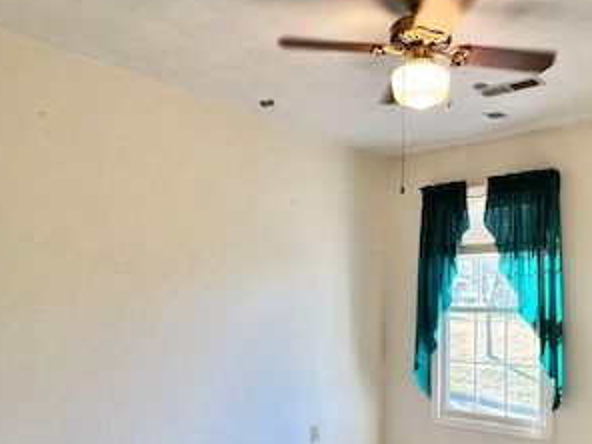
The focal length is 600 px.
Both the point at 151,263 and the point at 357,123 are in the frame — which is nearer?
the point at 151,263

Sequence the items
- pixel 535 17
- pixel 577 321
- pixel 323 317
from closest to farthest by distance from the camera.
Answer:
1. pixel 535 17
2. pixel 577 321
3. pixel 323 317

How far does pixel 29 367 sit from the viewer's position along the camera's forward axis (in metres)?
2.71

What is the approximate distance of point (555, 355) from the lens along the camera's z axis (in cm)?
337

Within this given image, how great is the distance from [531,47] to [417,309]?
7.06ft

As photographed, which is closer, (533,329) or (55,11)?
(55,11)

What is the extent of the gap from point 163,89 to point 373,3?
1.40m

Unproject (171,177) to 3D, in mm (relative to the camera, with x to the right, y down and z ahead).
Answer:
(-625, -211, 3329)

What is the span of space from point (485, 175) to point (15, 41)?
2.70 m

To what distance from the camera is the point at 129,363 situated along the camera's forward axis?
9.94 feet

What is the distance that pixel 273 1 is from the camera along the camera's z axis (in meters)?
2.37

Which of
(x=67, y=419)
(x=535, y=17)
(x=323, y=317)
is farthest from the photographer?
(x=323, y=317)

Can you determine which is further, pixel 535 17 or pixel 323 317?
pixel 323 317

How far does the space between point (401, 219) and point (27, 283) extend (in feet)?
8.48

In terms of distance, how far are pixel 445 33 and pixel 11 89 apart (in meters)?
1.81

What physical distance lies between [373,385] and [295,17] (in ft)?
9.10

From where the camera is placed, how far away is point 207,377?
333 cm

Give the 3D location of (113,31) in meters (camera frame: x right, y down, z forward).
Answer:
(-0.72, -0.76, 2.75)

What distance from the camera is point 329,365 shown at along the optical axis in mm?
4026

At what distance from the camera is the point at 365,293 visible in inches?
171

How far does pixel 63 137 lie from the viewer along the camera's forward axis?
9.69 feet

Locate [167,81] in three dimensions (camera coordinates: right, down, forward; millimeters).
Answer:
(-620, -683, 3295)

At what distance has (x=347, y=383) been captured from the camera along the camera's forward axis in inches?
163
